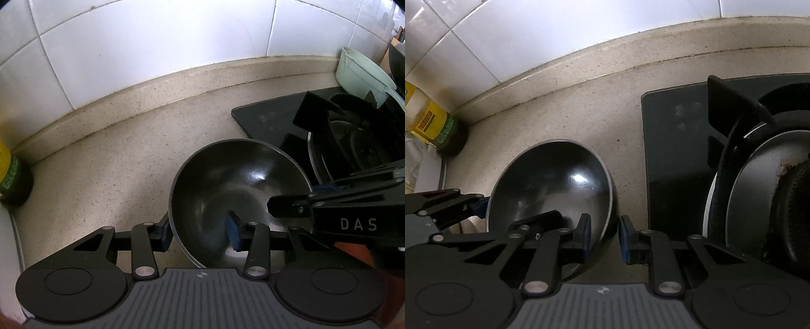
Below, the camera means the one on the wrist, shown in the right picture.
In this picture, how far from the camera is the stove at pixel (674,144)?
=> 19.7 centimeters
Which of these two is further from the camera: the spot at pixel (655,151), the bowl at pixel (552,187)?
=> the spot at pixel (655,151)
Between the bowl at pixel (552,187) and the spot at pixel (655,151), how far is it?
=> 9.5 centimeters
